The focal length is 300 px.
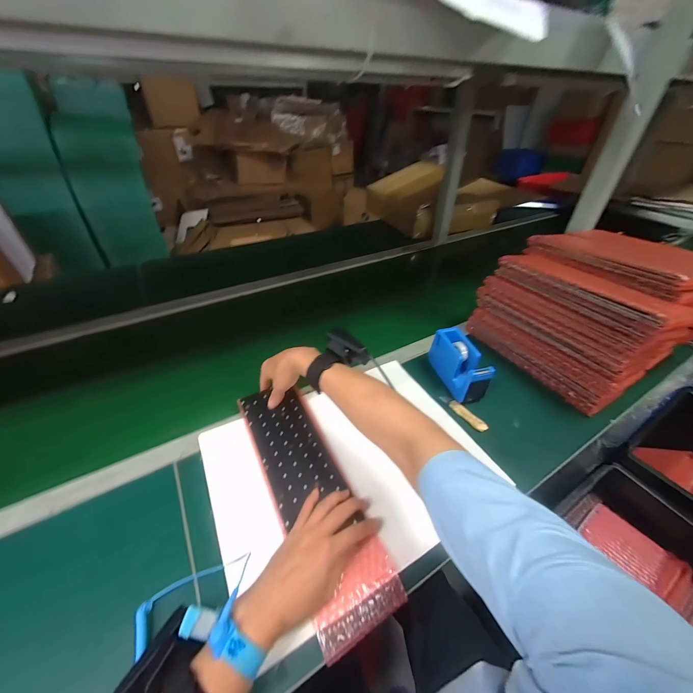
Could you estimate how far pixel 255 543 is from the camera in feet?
1.208

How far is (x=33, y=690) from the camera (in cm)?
31.0

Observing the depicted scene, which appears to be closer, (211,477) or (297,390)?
(211,477)

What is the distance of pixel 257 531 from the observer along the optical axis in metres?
0.381

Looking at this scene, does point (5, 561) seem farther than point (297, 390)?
No

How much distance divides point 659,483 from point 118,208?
2902 mm

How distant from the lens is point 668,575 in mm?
625

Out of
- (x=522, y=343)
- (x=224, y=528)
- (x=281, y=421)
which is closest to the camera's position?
(x=224, y=528)

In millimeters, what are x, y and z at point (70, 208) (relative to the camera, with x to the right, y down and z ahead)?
(-1710, -853, 1862)

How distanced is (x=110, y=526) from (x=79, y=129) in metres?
2.316

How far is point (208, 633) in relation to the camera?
27.0 cm

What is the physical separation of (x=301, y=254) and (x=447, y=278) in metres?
0.854

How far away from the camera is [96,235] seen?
201.4cm

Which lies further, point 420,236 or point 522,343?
point 420,236

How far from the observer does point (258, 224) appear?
8.615 feet

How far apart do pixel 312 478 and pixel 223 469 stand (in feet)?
0.439

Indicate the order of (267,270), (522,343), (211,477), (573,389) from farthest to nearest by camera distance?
(267,270) > (522,343) > (573,389) > (211,477)

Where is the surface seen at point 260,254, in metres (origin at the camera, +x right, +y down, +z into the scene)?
(-0.487, -0.521, 1.695)

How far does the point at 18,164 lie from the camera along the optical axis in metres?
1.646

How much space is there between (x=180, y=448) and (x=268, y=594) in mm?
272

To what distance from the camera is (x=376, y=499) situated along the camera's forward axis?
0.415 meters

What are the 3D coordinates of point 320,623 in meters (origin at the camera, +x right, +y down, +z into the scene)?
(-0.028, 0.291, 0.316)

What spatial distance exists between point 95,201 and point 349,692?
2.643 meters
